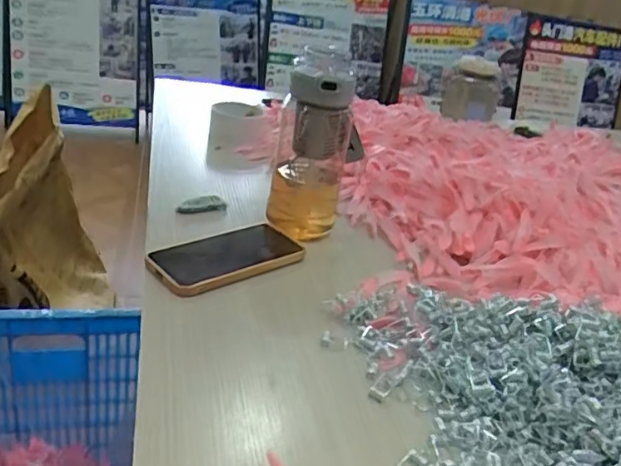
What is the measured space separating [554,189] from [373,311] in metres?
0.339

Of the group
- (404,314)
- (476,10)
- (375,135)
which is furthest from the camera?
(476,10)

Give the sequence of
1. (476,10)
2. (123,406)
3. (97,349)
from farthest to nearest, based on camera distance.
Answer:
(476,10) → (123,406) → (97,349)

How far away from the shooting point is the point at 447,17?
2469 millimetres

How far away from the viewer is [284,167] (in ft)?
2.039

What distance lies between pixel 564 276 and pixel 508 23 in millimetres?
2231

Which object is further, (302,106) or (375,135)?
(375,135)

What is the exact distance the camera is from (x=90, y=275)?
4.826ft

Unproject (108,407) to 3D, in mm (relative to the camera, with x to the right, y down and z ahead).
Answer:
(-395, 342, 1116)

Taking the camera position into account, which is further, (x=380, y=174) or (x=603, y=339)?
(x=380, y=174)

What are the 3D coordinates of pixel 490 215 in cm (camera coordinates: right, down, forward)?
(21.6, -2.0, 68.3)

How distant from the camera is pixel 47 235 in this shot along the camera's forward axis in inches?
54.38

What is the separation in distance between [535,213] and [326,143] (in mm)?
264

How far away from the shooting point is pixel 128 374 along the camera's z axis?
1071mm

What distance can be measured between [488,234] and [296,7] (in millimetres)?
2184

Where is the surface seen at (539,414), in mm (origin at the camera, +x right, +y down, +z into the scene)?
(169, 135, 422)

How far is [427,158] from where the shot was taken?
2.434ft

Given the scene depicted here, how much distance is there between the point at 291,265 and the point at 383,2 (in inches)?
94.92

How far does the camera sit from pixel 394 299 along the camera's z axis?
0.550 m

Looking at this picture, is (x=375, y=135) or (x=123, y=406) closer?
(x=375, y=135)

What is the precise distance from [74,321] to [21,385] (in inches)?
6.31

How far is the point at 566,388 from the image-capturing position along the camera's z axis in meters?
0.426

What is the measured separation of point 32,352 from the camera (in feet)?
3.231
